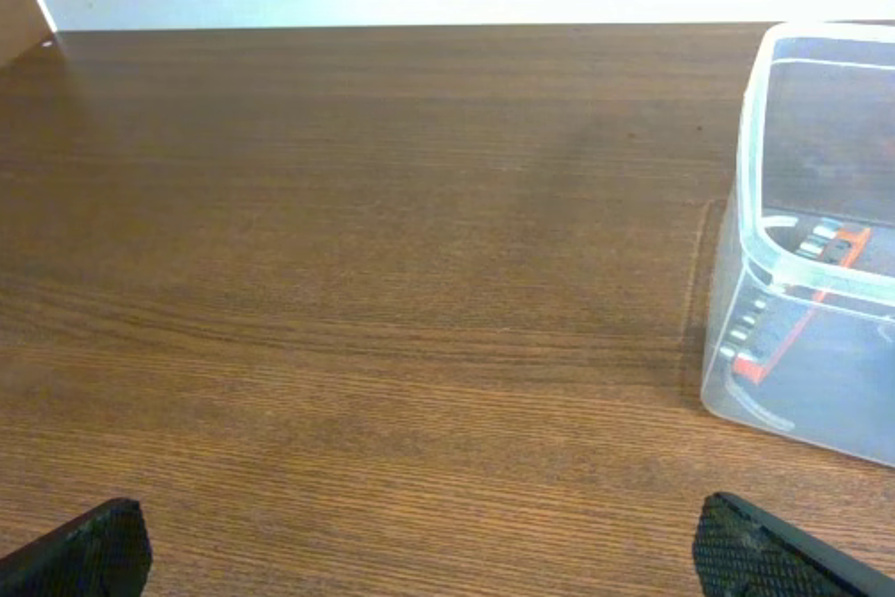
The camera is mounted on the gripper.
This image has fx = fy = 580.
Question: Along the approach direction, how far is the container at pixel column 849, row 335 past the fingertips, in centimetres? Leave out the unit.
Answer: 9.3

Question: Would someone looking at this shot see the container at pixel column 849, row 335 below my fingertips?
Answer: no

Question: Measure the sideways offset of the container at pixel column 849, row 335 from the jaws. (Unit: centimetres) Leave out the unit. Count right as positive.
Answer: +13.7

